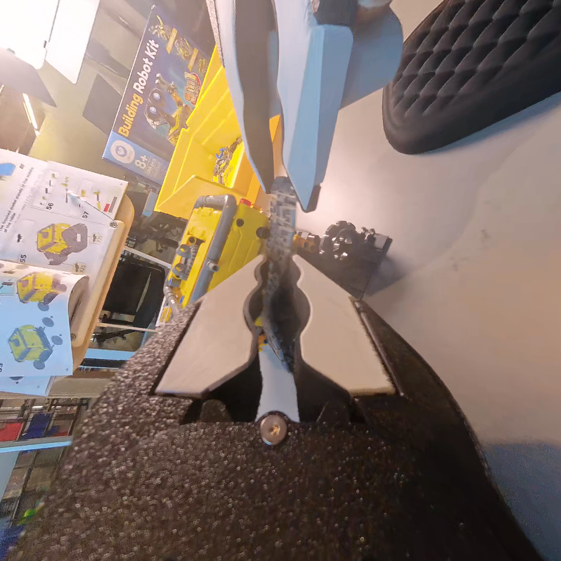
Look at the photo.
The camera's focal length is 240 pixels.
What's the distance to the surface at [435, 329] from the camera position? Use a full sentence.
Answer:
The camera sees the surface at [435, 329] at a depth of 14.5 cm.
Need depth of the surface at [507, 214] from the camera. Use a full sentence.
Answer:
The photo places the surface at [507, 214] at a depth of 13.3 cm.
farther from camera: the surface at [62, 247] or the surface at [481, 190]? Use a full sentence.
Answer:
Of the surface at [62, 247] and the surface at [481, 190], the one sitting further away is the surface at [62, 247].
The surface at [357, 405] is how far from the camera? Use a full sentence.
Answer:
The camera depth at the surface at [357, 405] is 6.2 cm.
